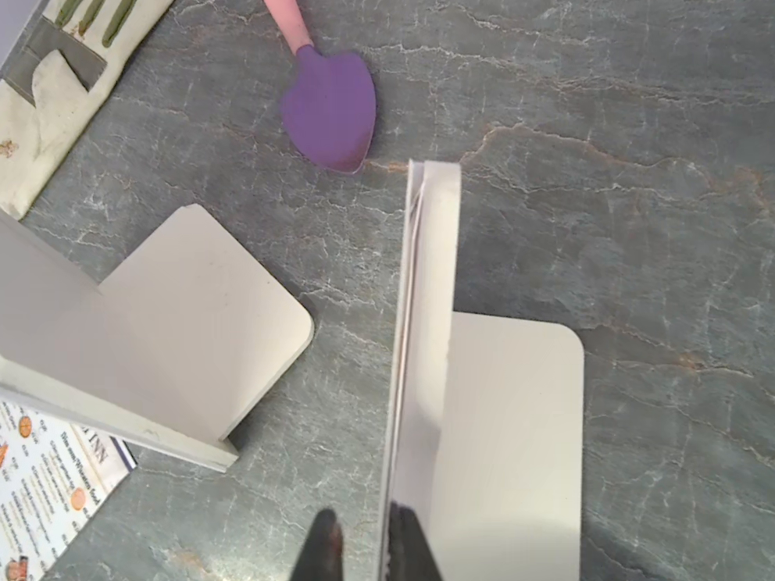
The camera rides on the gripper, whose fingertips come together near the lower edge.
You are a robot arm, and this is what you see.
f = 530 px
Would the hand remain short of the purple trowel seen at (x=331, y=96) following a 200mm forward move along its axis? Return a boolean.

true

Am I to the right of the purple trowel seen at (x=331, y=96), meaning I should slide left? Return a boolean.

true

